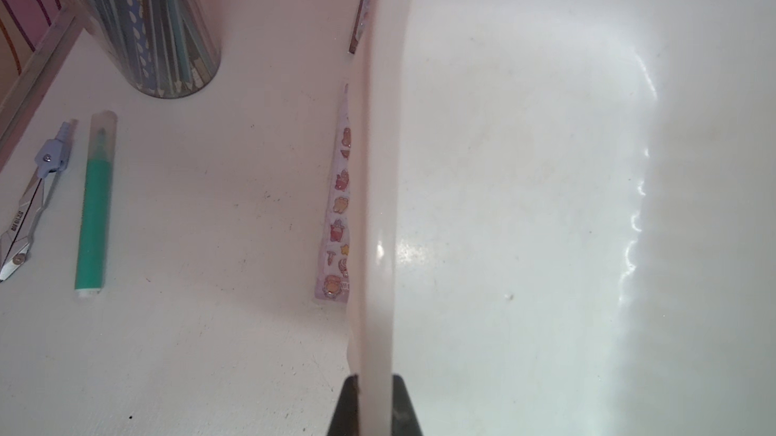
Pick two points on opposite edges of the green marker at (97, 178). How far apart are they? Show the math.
Actual size ≈ 14.2 cm
Endpoints: (88, 296), (103, 111)
Apparent size = √((103 - 88)² + (296 - 111)²) = 186 px
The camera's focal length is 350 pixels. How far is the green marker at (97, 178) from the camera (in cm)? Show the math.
Depth = focal length × actual size / apparent size = 350 × 14.2 / 186 = 26.7 cm
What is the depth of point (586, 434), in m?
0.171
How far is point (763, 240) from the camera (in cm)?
14.2
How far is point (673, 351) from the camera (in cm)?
15.9
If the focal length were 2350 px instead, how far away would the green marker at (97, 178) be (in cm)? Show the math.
Depth = focal length × actual size / apparent size = 2350 × 14.2 / 186 = 179.4 cm
